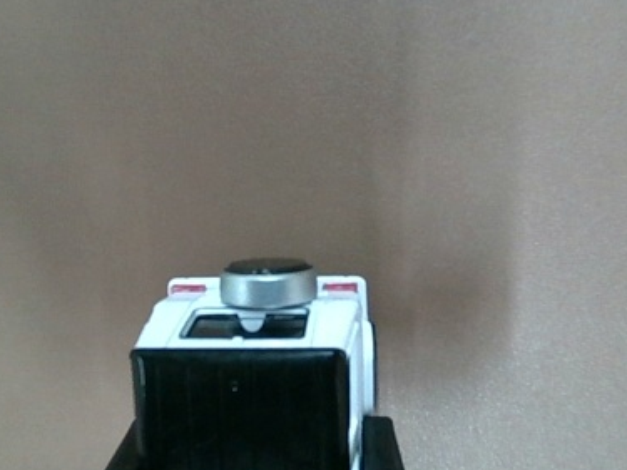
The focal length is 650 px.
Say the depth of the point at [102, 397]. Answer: ~18.5 cm
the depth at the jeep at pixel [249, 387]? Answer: ~12.4 cm
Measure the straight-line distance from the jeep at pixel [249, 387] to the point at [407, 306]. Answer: ~6.1 cm
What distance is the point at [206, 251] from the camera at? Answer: ~17.6 cm
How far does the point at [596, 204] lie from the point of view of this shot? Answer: ~16.3 cm
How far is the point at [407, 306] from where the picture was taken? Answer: ~17.2 cm
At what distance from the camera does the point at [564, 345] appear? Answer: ~16.9 cm
